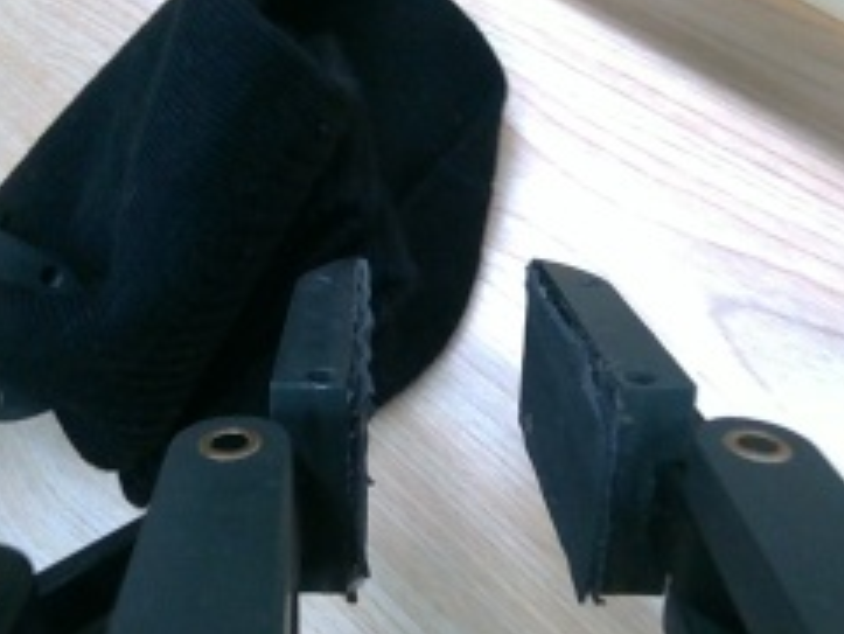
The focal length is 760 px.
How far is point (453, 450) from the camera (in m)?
0.137
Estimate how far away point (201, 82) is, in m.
0.095
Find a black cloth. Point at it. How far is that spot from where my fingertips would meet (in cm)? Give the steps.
Where the fingertips would meet: at (440, 317), depth ≈ 11.2 cm
Black cloth: at (271, 145), depth ≈ 9.7 cm
Ahead = object depth − fingertip depth = 9.7 − 11.2 = -1.5 cm
Right of the fingertips ≈ -2.3 cm
Down from the fingertips ≈ -2.3 cm
Straight-line distance = √(ahead² + right² + down²) = √((-1.5)² + (-2.3)² + (-2.3)²) = 3.6 cm
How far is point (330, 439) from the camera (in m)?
0.071
